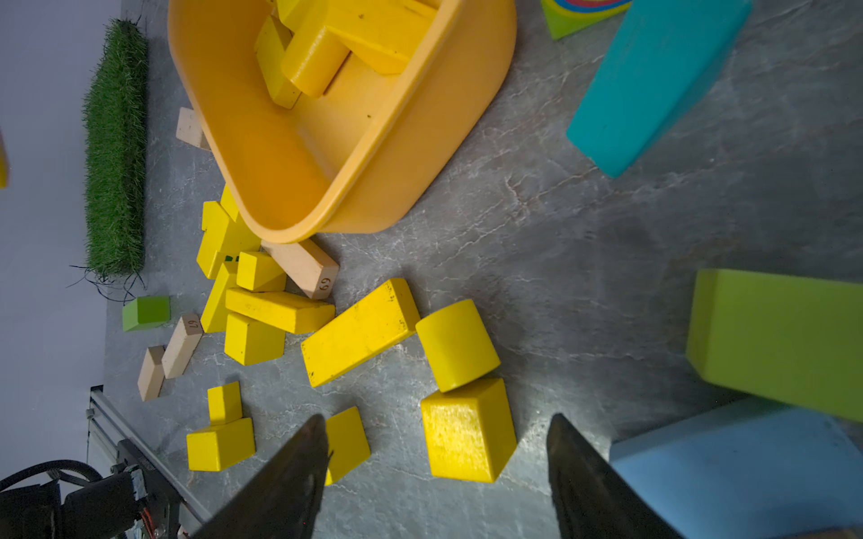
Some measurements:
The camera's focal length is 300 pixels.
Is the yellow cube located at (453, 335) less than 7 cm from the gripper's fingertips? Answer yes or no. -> yes
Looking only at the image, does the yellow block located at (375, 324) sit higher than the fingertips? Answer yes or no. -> yes
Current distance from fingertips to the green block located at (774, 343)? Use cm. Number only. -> 9.4
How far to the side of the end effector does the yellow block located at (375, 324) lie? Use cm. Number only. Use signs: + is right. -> -3.3
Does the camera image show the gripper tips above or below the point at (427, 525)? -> above
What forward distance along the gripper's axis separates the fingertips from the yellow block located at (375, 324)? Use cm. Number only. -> 7.4
